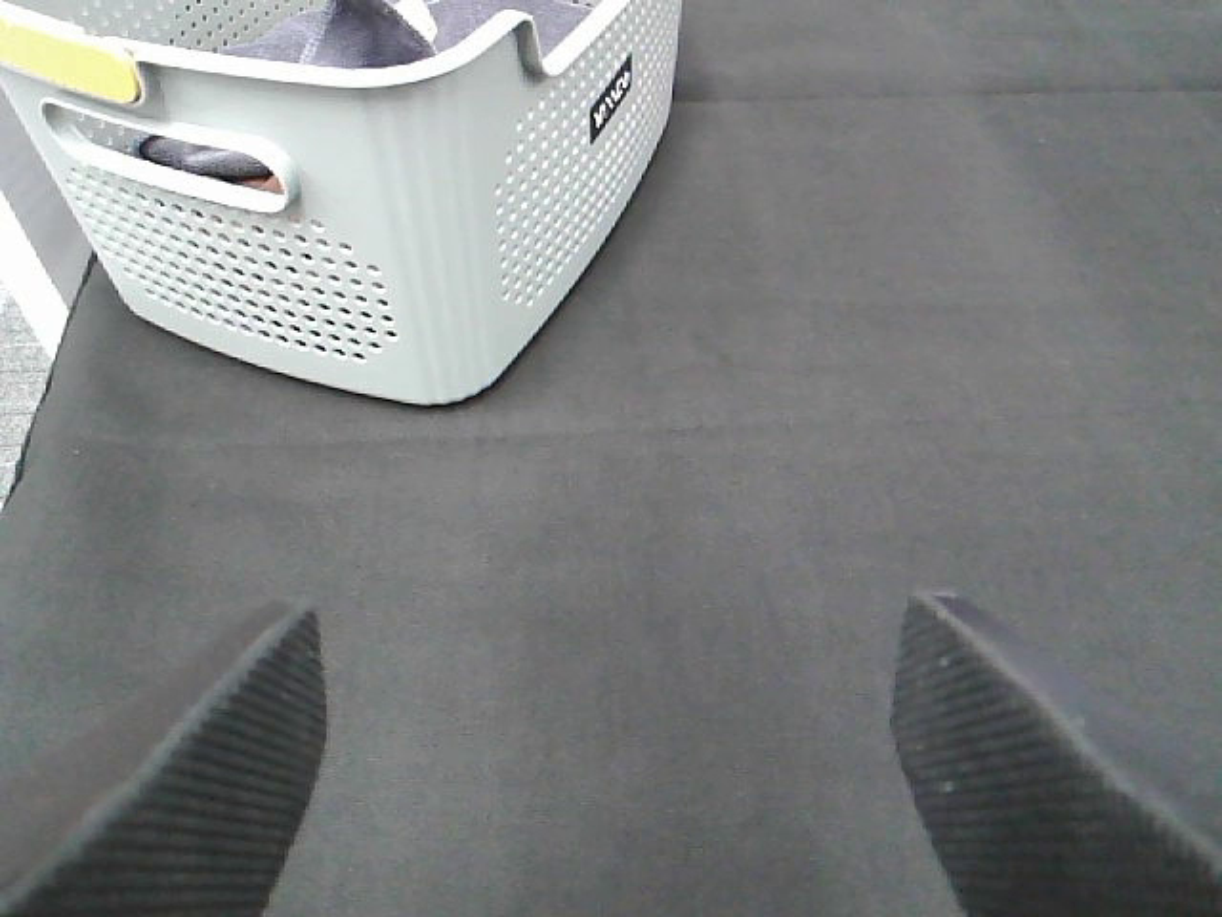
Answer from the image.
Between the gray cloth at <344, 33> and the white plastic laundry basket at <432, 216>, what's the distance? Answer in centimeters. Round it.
23

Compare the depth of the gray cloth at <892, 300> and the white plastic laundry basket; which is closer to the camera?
white plastic laundry basket

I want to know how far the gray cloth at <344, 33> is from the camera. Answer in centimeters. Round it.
55

